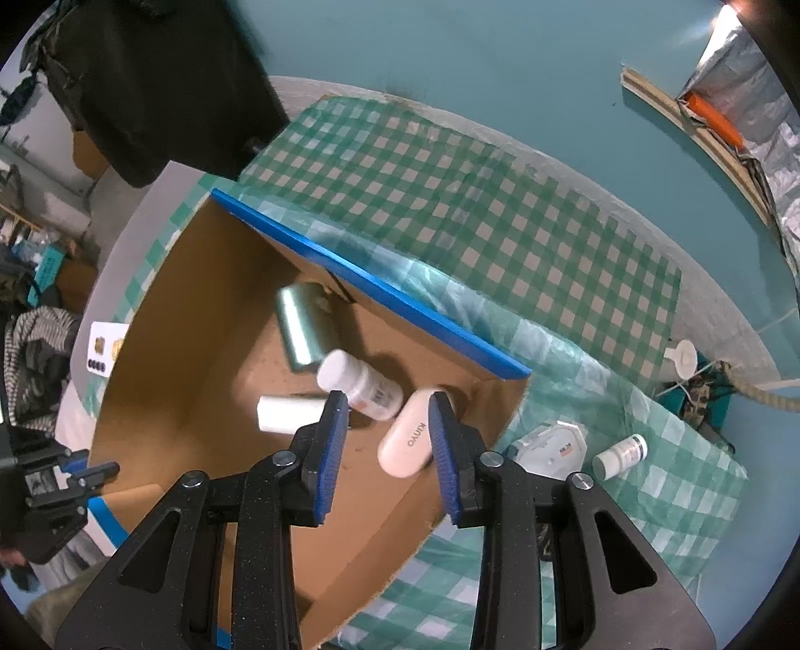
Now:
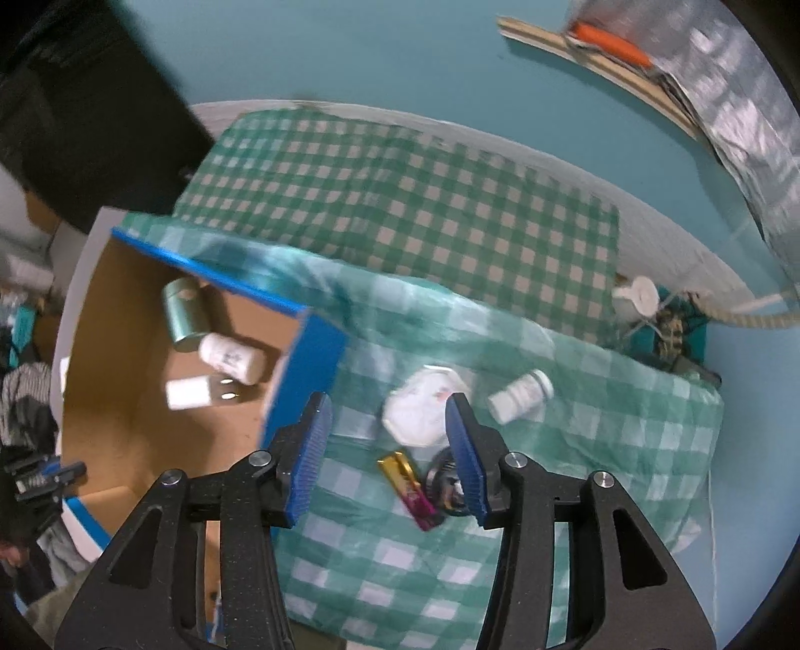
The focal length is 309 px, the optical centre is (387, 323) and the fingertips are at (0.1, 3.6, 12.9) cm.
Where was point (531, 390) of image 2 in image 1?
[633, 452]
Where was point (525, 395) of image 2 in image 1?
[628, 457]
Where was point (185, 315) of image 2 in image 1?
[313, 328]
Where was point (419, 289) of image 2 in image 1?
[555, 341]
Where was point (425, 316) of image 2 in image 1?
[558, 369]
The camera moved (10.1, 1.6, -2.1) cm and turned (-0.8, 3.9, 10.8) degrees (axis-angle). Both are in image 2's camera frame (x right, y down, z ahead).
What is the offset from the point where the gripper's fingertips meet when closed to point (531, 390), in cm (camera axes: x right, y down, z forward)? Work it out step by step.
Match in image 1: (633, 452)
Lens distortion: too large to triangulate
Depth ≈ 21.9 cm
Right of the camera ≈ 11.3 cm
Down from the camera ≈ 5.2 cm
Offset = (right, down, depth) - fingertips = (11.3, 5.2, 21.9) - (0.1, 3.6, 12.9) = (11.2, 1.6, 9.0) cm
Between the fingers? no
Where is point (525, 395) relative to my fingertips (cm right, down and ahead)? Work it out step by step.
Match in image 1: (628, 457)
Lens distortion: too large to triangulate
Depth ≈ 21.9 cm
Right of the camera ≈ 10.8 cm
Down from the camera ≈ 5.6 cm
Offset = (right, down, depth) - fingertips = (10.8, 5.6, 21.9) - (0.1, 3.6, 12.9) = (10.7, 2.0, 9.0) cm
Between the fingers? no
